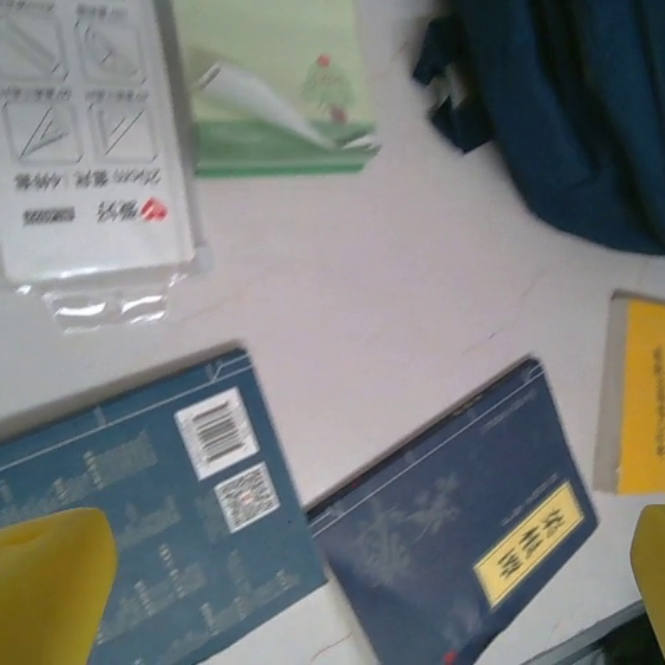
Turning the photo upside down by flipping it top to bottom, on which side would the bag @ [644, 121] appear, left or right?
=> right
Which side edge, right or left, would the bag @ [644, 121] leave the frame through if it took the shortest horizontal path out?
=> right
